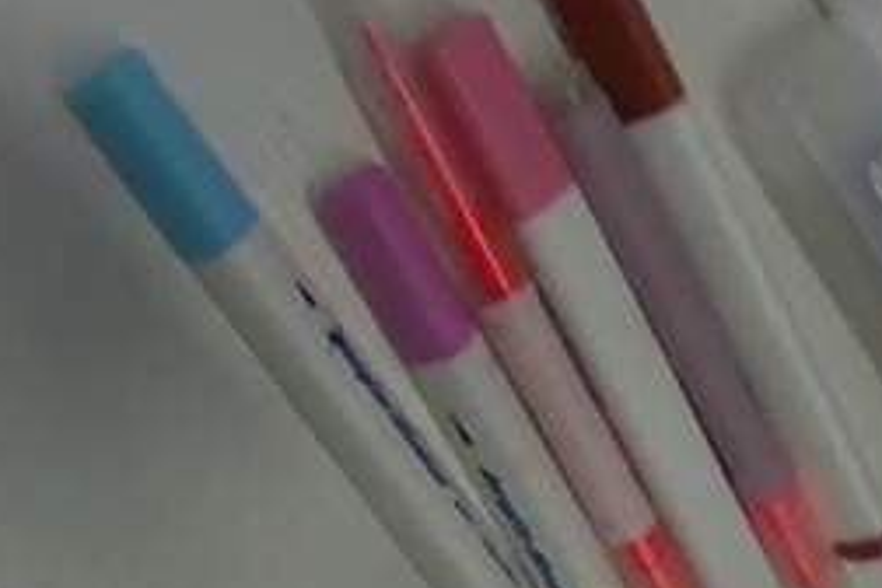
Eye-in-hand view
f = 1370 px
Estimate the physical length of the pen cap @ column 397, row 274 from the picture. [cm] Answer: Roughly 3.1cm.
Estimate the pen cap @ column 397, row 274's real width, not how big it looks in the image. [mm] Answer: That'd be about 14mm.
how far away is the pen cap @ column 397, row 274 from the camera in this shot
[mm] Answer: 208mm from the camera.
